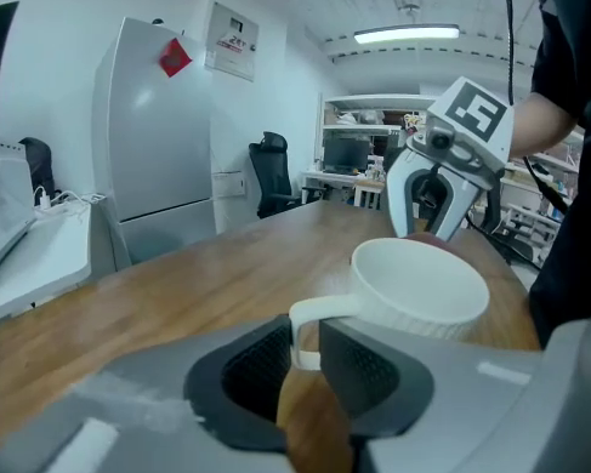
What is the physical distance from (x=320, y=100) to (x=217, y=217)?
2.060 metres

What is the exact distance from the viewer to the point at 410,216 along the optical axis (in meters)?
0.162

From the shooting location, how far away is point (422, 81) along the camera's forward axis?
6.048 ft

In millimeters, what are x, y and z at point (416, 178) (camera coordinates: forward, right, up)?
(165, 127, 59)

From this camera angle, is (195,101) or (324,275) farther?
(195,101)

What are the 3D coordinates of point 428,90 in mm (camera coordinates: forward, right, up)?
(1915, 2051, 2210)

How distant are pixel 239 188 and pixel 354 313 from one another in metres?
1.494

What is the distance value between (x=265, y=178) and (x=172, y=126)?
2.720 ft

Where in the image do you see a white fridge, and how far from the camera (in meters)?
(151, 126), 0.567 meters

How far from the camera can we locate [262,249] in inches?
13.17

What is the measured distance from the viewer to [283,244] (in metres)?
0.354

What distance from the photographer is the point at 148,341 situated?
0.145m

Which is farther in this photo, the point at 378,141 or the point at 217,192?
the point at 378,141

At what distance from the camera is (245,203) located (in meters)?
1.542

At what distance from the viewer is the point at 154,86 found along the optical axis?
1.655 feet

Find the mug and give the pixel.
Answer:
(422, 285)

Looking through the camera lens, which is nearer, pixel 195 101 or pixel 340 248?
pixel 340 248

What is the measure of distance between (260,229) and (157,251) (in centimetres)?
66.9

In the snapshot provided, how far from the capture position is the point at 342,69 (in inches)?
84.52
